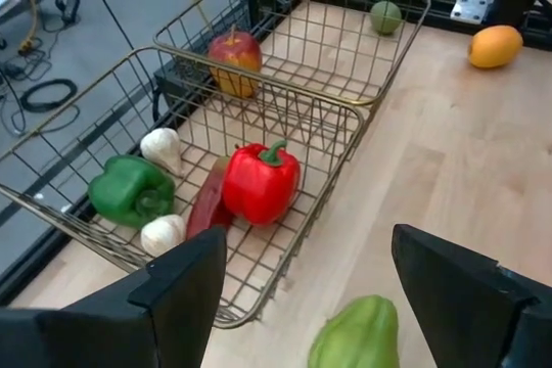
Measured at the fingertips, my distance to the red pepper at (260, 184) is 219 mm.
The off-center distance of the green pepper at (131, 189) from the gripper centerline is 161 mm to the left.
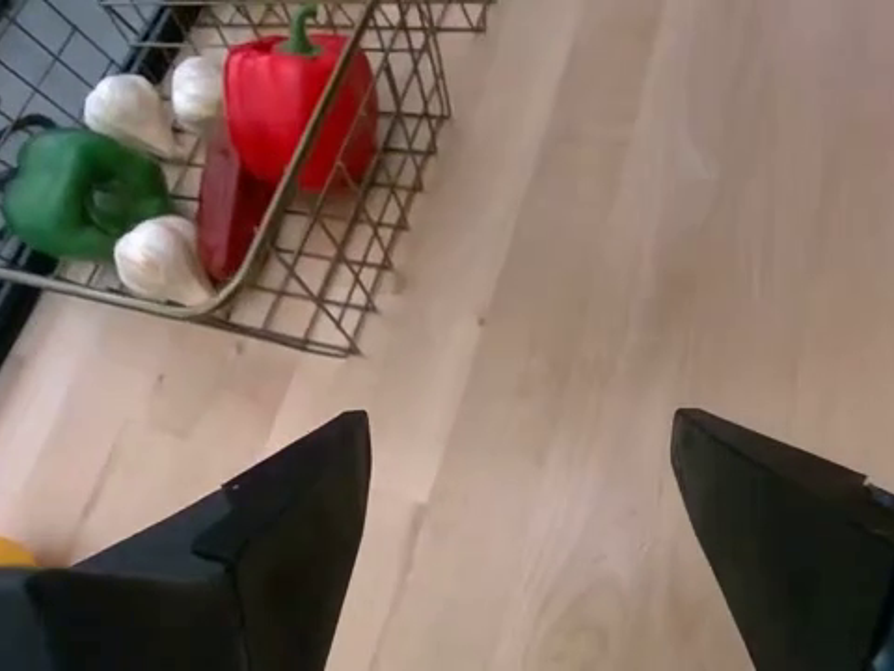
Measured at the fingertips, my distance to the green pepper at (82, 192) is 320 mm.
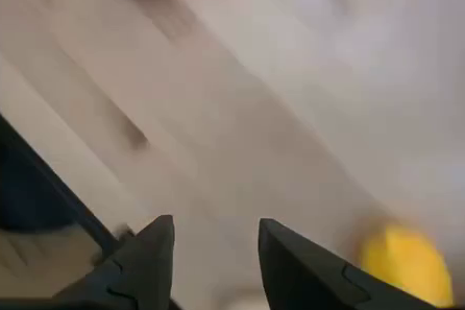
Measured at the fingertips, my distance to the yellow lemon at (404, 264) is 156 mm.
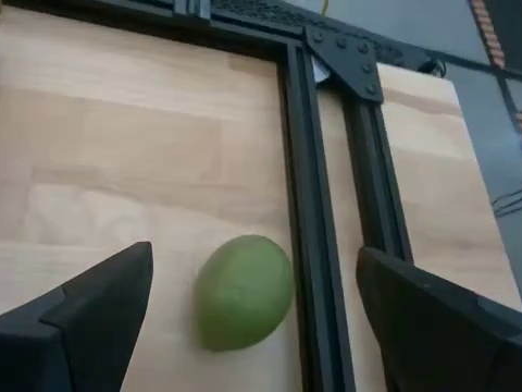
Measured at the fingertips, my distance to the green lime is 59 mm.
